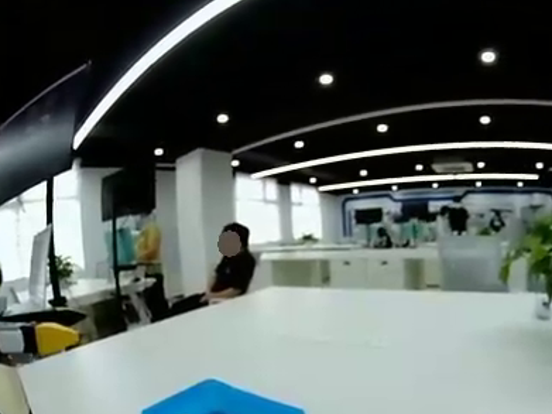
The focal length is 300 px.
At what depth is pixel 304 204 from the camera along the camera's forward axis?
5576 mm

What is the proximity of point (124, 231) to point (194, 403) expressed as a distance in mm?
1811

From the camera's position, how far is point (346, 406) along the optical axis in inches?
13.03

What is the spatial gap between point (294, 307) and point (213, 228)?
11.874ft

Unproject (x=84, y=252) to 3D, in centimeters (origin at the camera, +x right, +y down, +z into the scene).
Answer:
(-284.7, 45.3, 371.3)

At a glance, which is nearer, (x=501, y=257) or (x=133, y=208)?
(x=501, y=257)

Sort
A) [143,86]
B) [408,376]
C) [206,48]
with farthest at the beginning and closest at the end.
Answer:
[143,86]
[206,48]
[408,376]

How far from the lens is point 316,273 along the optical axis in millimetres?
3955

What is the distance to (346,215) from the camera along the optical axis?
5.581m

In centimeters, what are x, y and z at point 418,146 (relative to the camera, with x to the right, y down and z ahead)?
(229.8, -112.2, 453.7)

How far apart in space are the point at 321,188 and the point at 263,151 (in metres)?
1.295

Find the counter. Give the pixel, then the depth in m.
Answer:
[436, 356], 0.438 m

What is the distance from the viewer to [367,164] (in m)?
5.500

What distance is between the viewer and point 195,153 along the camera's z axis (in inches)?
177.45

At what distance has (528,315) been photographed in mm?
545

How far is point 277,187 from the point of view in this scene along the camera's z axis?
5.903 metres

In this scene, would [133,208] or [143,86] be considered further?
[143,86]

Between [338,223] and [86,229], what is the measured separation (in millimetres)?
4331
